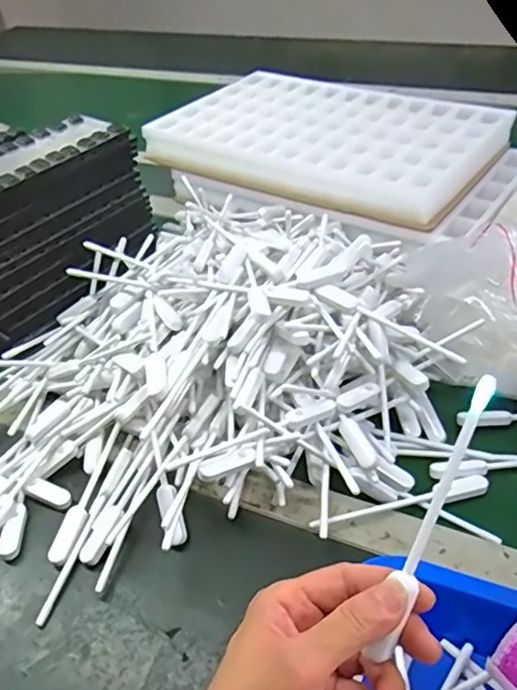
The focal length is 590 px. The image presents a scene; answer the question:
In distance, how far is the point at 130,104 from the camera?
138.7 cm

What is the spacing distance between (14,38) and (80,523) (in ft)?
5.16

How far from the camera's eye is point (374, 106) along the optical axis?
82.2 centimetres

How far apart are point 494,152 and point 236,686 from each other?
0.70 m

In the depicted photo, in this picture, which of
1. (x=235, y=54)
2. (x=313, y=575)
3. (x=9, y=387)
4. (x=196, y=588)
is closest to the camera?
(x=313, y=575)

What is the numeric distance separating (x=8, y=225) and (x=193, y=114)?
0.41 meters

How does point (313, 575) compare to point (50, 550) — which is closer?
point (313, 575)

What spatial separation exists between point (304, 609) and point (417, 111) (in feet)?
2.30

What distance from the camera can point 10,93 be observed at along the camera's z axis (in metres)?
1.40

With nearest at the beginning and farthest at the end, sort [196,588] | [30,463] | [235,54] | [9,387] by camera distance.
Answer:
1. [196,588]
2. [30,463]
3. [9,387]
4. [235,54]

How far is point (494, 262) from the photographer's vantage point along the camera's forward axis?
48.6 cm

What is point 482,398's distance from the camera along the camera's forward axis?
0.912 feet

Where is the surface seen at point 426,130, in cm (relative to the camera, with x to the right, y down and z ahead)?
(20.8, -26.6, 74.2)

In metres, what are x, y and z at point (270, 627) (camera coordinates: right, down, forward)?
(0.006, 0.135, 0.277)

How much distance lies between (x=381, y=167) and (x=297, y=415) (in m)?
0.36

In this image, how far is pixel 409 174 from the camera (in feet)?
2.16

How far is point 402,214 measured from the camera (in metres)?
0.66

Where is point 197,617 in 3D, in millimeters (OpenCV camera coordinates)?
(-42, 187, 394)

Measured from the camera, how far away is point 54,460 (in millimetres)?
482

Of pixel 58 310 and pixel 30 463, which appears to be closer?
pixel 30 463

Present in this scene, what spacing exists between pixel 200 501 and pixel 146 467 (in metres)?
0.05

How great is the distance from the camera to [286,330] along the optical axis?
47.1 cm

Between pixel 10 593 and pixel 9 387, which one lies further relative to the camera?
pixel 9 387
